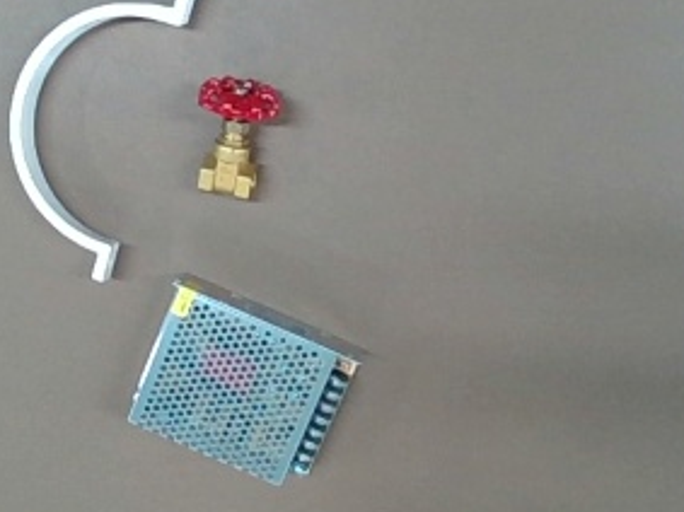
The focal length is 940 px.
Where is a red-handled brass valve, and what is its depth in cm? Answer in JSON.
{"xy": [247, 102], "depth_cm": 56.8}
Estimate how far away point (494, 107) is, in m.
0.591
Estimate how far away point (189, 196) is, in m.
0.623
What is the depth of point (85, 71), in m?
0.617
